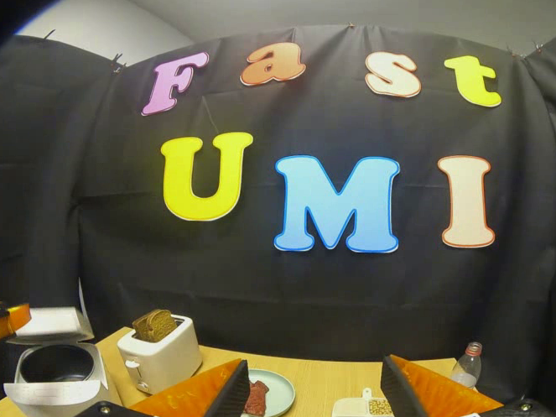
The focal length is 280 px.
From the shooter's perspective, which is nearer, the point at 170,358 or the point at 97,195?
the point at 170,358

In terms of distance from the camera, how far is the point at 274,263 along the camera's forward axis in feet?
2.42

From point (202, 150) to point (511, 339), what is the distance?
116.6cm

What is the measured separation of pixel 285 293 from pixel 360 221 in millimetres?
308

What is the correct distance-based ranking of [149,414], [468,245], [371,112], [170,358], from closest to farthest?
[149,414]
[170,358]
[468,245]
[371,112]

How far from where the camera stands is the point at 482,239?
0.61 m

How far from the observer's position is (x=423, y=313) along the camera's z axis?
627 mm

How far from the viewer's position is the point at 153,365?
1.333 ft

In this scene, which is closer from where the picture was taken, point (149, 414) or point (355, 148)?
point (149, 414)

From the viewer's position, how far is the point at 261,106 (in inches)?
31.70

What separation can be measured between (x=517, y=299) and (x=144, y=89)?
1507mm

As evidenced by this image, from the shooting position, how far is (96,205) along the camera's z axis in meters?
0.81

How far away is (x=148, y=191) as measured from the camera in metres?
0.82

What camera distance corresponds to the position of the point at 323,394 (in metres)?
0.46

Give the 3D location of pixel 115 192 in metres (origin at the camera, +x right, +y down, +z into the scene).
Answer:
(-0.580, -0.087, 0.836)

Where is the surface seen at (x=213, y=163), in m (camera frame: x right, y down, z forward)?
(-0.198, -0.160, 0.801)

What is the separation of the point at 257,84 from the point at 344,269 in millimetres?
726

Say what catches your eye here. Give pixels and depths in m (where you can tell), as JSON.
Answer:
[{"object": "small bottle", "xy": [466, 365], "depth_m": 0.307}, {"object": "white toaster", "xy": [160, 352], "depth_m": 0.430}, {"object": "cooker", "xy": [55, 377]}]
